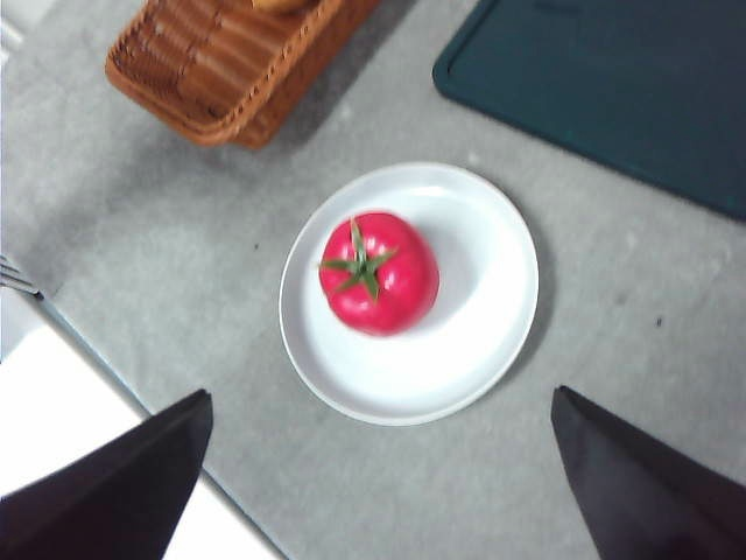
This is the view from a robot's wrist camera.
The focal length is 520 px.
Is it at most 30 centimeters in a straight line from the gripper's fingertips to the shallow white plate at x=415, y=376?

yes

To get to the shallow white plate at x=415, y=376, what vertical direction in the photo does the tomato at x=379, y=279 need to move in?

down

